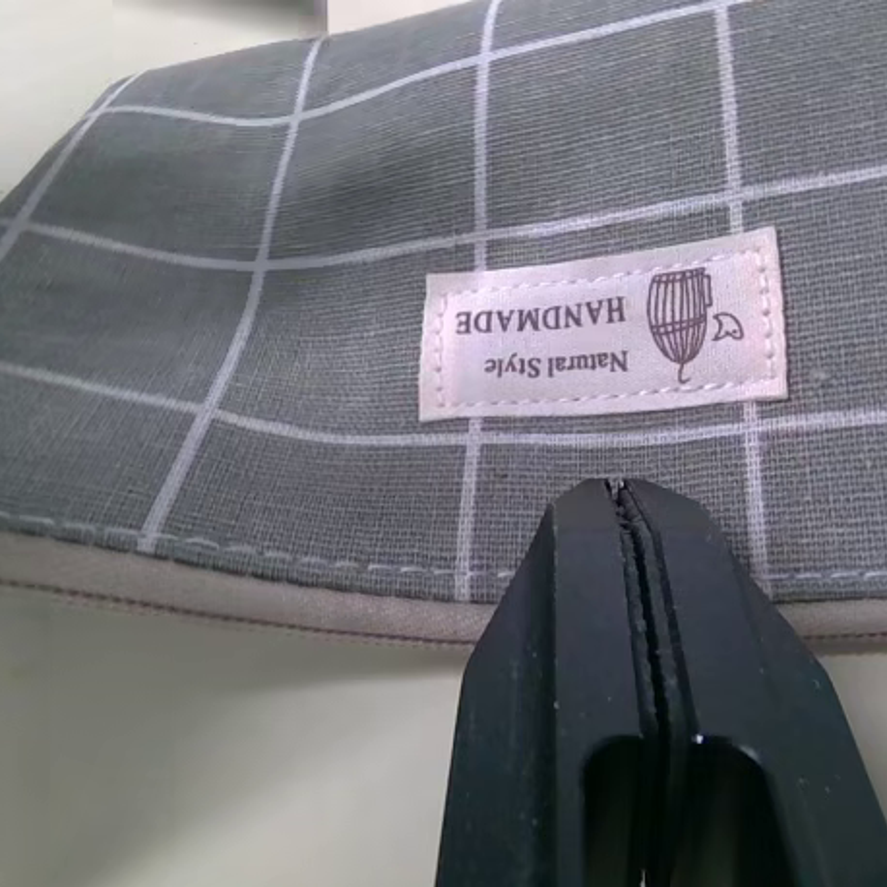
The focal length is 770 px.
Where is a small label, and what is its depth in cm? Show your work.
Pixel: (672, 328)
Endpoints: (423, 349), (782, 312)
Size in the image = √((782 - 423)² + (349 - 312)²) = 361 px
Physical size ≈ 5.1 cm
Distance = focal length × physical size / size in the image = 770 × 5.1 / 361 = 10.9 cm
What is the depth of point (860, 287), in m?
0.098
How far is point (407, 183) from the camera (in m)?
0.124
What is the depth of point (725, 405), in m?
0.100
